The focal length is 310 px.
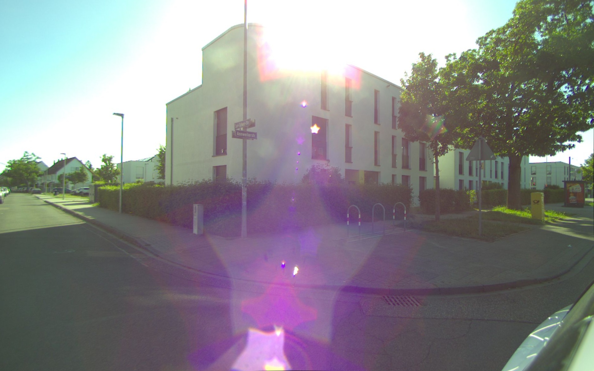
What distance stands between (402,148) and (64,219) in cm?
2173

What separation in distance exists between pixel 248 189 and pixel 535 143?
20471mm

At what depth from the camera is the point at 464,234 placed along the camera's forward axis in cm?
934

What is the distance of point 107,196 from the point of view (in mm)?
20734

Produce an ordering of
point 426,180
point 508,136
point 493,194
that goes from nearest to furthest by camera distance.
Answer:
point 508,136 < point 493,194 < point 426,180

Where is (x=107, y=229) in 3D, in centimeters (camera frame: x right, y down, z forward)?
(-674, 166, 1115)

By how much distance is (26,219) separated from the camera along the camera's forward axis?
1417 centimetres

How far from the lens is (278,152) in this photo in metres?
15.3

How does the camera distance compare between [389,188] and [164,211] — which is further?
[389,188]

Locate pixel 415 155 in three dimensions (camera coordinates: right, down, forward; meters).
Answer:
(10.13, -2.15, 25.41)

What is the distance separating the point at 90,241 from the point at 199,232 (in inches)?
116

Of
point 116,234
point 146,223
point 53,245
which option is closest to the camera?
point 53,245

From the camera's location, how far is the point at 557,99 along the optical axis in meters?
17.9

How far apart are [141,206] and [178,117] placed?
23.1ft

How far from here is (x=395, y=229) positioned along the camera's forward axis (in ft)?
33.3

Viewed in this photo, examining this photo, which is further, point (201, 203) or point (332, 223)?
point (332, 223)

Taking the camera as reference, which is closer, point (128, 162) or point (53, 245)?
point (53, 245)

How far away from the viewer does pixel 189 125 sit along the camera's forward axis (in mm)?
18629

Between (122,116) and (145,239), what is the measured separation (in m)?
11.6

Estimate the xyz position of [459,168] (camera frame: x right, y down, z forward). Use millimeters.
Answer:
(17138, -1388, 31603)

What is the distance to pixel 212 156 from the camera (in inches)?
647

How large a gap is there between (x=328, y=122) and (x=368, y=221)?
7.97 meters

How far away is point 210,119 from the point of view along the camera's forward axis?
16.6 m
